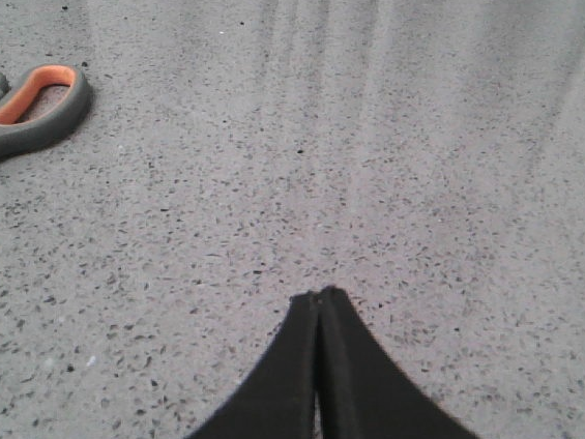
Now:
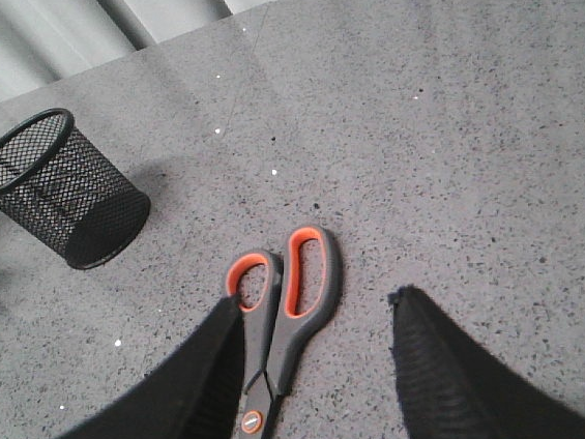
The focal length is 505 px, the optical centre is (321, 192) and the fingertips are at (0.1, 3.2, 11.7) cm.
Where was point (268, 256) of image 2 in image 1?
out of view
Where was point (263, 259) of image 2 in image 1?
out of view
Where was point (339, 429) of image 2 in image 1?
out of view
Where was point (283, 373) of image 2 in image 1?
out of view
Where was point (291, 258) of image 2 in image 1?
[26, 84]
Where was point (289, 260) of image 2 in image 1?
[22, 85]
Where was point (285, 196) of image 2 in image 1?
[51, 49]
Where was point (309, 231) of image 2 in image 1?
[63, 70]
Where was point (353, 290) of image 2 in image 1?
[90, 132]
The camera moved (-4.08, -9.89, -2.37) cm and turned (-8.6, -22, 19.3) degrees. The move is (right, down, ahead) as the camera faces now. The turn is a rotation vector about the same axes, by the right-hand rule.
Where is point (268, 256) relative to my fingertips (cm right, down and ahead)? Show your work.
Same point in image 1: out of view, so can't triangulate
Depth ~ 31.6 cm
Right of the camera = (x - centre x) * depth / focal length = (268 - 321) * 31.6 / 505 = -3.3 cm
Down from the camera = (y - centre y) * depth / focal length = (256 - 192) * 31.6 / 505 = 4.0 cm
From the fingertips = (right, down, depth) - fingertips = (-3.3, 4.0, 31.6) - (0.1, 3.2, 11.7) = (-3.4, 0.8, 19.9) cm
Between the fingers? no
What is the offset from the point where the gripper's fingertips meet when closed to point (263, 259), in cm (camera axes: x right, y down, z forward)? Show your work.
Same point in image 1: out of view, so can't triangulate
Depth ~ 31.8 cm
Right of the camera = (x - centre x) * depth / focal length = (263 - 321) * 31.8 / 505 = -3.7 cm
Down from the camera = (y - centre y) * depth / focal length = (259 - 192) * 31.8 / 505 = 4.2 cm
From the fingertips = (right, down, depth) - fingertips = (-3.7, 4.2, 31.8) - (0.1, 3.2, 11.7) = (-3.8, 1.0, 20.1) cm
Between the fingers? no
